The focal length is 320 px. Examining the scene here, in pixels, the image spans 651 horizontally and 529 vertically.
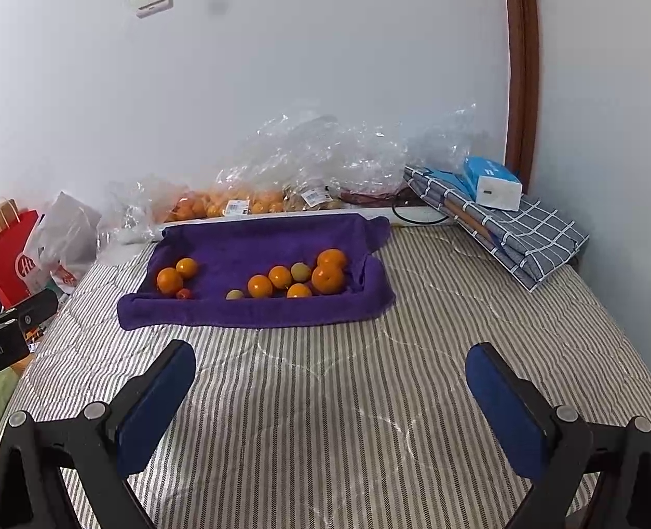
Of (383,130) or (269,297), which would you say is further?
(383,130)

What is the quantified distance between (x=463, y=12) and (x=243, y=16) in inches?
18.38

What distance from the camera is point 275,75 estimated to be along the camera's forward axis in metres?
0.57

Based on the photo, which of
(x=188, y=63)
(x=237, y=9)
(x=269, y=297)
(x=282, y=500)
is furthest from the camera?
(x=188, y=63)

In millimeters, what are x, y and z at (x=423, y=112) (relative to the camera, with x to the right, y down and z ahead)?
(213, -329, 618)

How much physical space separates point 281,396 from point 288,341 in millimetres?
77

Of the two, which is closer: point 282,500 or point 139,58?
point 282,500

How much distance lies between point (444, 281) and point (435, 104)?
16.44 inches

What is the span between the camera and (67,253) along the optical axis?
0.58 metres

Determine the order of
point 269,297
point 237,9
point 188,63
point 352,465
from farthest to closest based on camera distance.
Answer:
point 188,63 > point 237,9 > point 269,297 > point 352,465

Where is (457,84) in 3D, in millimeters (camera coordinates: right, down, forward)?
(291, -394, 579)

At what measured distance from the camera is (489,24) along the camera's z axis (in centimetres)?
49.0

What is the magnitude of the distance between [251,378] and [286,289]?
14.3cm

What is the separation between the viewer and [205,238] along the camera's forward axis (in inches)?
21.59

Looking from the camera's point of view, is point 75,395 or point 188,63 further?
point 188,63

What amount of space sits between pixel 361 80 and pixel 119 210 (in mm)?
551

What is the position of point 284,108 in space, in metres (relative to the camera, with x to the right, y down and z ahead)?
(-0.086, -0.324, 0.605)

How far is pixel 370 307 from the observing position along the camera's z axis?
377 millimetres

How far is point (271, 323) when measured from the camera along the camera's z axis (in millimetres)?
385

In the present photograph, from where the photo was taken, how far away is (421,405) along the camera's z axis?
0.935 feet

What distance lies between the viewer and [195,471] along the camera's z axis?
236mm

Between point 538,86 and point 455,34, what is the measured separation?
0.728ft

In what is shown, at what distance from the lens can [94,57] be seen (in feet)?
1.57
